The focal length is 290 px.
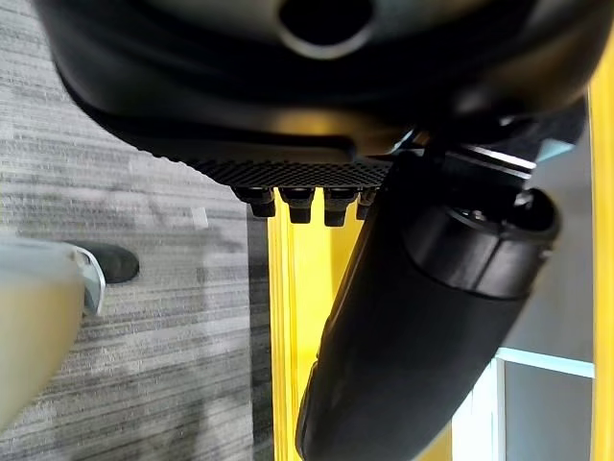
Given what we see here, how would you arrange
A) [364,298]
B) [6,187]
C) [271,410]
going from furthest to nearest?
[271,410] → [6,187] → [364,298]

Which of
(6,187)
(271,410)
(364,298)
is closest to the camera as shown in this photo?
(364,298)

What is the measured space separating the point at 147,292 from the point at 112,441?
9.68 inches

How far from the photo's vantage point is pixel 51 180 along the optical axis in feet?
1.490

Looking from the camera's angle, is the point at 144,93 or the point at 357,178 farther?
the point at 357,178

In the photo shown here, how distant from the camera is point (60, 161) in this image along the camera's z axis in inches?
18.17

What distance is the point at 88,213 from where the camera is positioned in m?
0.475

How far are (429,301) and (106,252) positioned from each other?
1.815 feet

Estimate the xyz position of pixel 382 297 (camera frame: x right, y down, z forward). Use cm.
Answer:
(1.5, 1.4, 7.2)

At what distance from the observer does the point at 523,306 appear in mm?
71

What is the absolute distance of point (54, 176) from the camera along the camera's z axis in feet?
1.497

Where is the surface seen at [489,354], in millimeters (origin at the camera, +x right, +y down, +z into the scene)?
(44, 29, 75)

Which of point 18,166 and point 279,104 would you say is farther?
point 18,166

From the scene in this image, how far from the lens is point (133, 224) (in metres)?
0.504

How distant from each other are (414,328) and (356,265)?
0.021m

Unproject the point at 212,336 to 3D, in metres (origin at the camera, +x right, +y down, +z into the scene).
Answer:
(-0.212, 0.183, 0.568)

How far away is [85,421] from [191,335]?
0.629 feet

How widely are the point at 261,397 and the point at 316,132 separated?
0.674 meters

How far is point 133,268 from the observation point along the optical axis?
49.9 centimetres

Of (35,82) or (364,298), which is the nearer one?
(364,298)

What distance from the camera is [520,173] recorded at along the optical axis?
6.4 centimetres

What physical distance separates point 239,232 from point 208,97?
577 mm

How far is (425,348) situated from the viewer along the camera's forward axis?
7.3 centimetres
